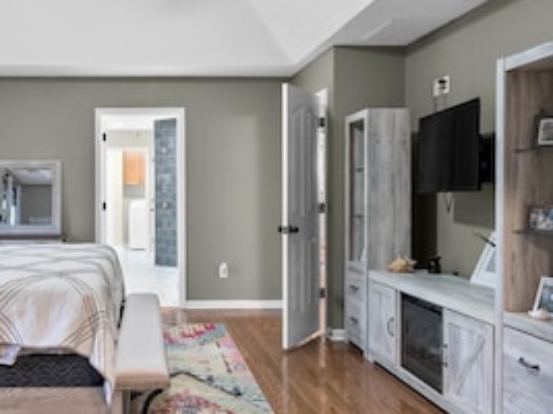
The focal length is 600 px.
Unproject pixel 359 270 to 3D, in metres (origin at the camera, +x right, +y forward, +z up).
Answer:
(0.56, 4.60, -0.46)

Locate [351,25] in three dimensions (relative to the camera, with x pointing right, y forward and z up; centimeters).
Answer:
(47, 423, 123)

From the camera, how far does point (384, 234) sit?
4.40 m

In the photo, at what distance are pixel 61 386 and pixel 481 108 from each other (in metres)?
2.95

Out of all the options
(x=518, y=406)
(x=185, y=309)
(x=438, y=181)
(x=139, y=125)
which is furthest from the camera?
(x=139, y=125)

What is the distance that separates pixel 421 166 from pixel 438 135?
0.27 metres

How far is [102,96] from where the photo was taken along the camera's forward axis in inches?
227

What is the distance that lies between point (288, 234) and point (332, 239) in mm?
703

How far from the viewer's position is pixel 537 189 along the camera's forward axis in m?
2.97

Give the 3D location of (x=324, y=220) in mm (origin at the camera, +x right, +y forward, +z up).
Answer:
(350, 5123, -110)

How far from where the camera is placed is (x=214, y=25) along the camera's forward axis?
521 cm

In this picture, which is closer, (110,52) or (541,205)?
(541,205)

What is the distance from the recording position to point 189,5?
506 cm

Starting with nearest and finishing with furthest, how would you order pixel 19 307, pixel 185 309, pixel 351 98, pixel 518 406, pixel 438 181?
pixel 19 307
pixel 518 406
pixel 438 181
pixel 351 98
pixel 185 309

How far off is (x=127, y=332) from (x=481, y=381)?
5.50ft

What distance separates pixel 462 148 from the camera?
12.3ft

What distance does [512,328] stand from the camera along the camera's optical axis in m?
2.82

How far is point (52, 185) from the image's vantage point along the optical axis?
5663 mm

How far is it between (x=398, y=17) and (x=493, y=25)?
22.4 inches

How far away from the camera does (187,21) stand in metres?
5.13

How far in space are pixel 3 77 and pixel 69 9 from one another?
1205 mm

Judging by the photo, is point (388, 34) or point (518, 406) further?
point (388, 34)

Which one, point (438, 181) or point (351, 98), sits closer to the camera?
point (438, 181)
